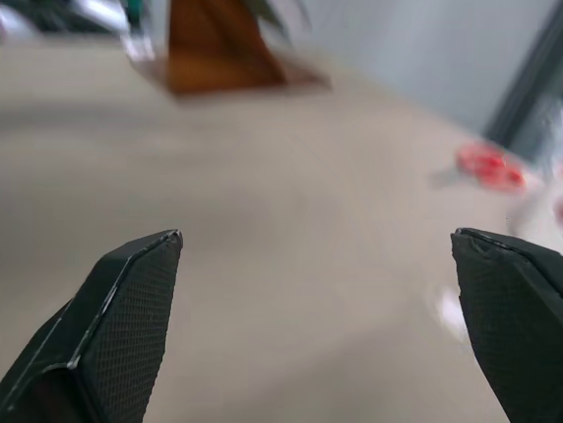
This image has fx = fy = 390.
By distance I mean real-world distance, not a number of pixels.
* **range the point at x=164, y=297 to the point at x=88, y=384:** 1.3 in
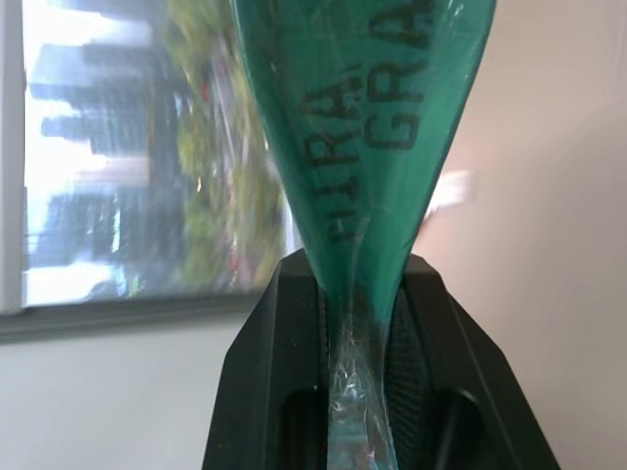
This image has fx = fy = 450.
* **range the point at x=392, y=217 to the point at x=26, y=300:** 32.5 in
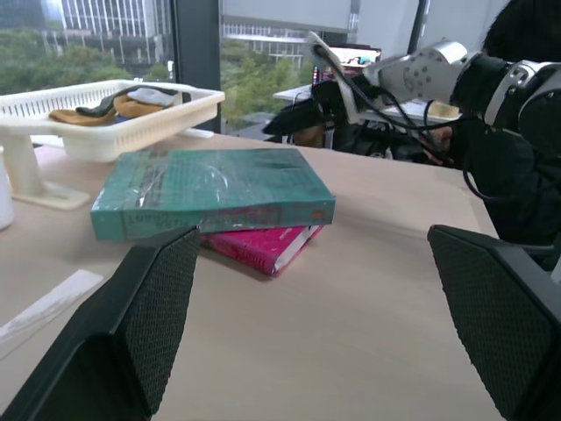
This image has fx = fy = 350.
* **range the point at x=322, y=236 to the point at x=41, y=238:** 12.1 in
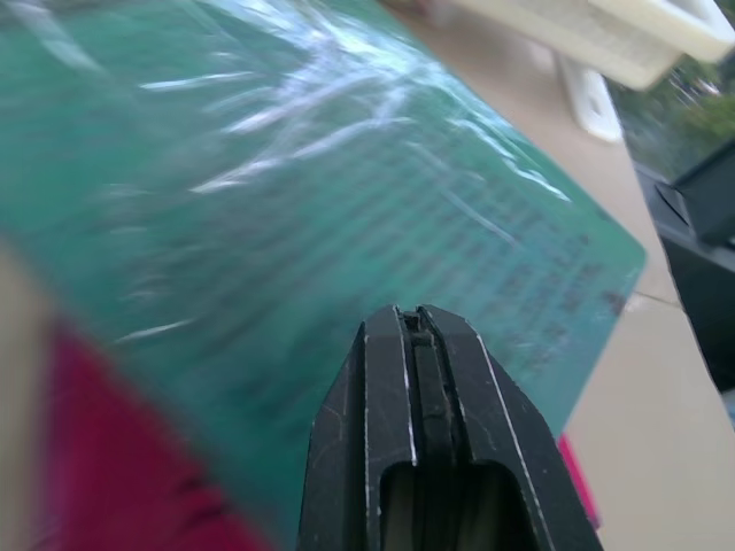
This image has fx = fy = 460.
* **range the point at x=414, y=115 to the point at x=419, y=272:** 2.7 in
